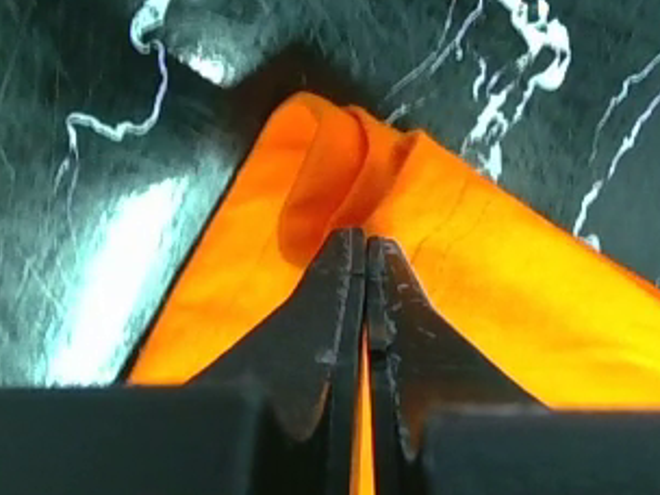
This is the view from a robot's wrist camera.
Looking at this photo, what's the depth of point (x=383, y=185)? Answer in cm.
19 cm

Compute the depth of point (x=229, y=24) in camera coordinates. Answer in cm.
18 cm

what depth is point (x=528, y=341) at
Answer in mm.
222 mm

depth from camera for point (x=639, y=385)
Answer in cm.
24 cm

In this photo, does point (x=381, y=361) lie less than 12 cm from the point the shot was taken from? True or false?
true

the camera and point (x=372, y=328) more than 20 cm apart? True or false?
false

